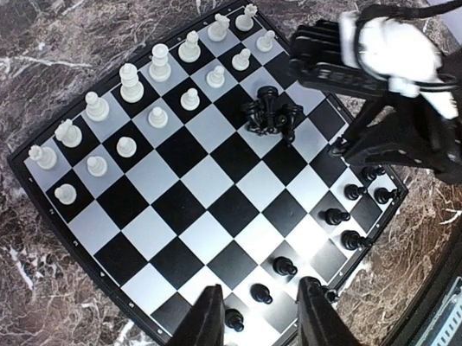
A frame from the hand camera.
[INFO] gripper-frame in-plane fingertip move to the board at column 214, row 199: left 1.4 inches; down 2.0 inches
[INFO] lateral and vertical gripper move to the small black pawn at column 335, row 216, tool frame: right 2.8 inches; down 3.1 inches
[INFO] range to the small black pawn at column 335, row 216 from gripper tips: 7.0 inches
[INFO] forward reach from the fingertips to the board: 5.2 inches
